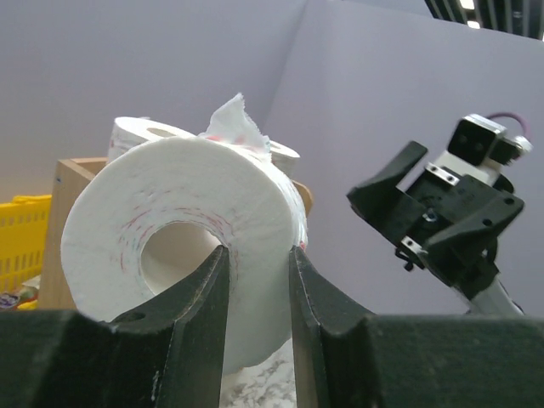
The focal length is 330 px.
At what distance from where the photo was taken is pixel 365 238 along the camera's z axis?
962 mm

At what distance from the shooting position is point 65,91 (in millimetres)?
685

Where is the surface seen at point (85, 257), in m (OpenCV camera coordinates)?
(-0.081, 0.021, 0.141)

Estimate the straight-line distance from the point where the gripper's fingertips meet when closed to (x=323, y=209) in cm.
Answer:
89.8

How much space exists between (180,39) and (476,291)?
0.81 m

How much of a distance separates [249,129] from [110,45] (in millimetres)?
711

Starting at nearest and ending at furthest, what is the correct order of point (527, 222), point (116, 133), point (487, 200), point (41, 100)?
point (487, 200), point (116, 133), point (41, 100), point (527, 222)

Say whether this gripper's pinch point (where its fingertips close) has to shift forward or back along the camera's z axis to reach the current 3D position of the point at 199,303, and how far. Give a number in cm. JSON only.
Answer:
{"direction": "back", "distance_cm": 6.5}

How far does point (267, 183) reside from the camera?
0.442 feet

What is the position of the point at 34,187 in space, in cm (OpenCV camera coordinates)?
(-53.2, -4.6, 73.0)

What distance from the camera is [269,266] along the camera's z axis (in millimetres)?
139

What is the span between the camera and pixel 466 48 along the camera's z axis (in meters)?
0.79

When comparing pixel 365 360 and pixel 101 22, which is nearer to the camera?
pixel 365 360

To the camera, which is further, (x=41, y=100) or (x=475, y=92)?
(x=475, y=92)

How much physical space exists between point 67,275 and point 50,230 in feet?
1.05

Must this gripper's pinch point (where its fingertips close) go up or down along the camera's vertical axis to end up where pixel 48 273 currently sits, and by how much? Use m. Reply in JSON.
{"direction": "down", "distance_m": 0.064}

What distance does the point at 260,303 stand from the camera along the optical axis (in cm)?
14.2

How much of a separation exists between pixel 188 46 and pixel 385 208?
705mm

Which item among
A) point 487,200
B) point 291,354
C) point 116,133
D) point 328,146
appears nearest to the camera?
point 487,200

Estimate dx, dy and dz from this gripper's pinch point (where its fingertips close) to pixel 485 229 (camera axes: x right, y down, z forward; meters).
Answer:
(0.189, -0.001, 0.135)

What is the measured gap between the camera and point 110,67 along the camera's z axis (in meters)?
0.72

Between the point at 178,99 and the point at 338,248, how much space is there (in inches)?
24.48

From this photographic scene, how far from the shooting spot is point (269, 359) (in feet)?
2.85

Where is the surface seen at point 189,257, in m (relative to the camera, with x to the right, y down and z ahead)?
(-0.042, 0.024, 0.162)

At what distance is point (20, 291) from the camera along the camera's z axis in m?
0.69

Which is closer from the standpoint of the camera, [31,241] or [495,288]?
[495,288]

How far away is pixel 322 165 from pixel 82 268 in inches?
36.64
